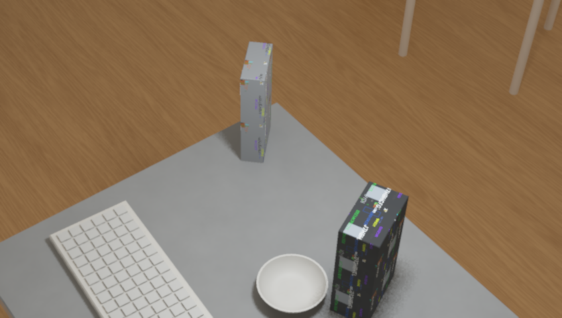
[INFO] point <87, 226> compared to the box @ <367, 251>, nearer: box @ <367, 251>
[INFO] the box @ <367, 251> / the bowl @ <292, 283> distance (feet): 0.6
[INFO] the bowl @ <292, 283> depth (feet): 4.4
[INFO] depth reading for point <68, 157> (feet): 8.6
[INFO] distance between point <197, 118> and point <56, 304> (feet): 4.9
[INFO] nearest to cam (point <549, 125>|point <490, 280>): point <490, 280>
[INFO] sensor-to-point <197, 118> distance (feet): 9.0
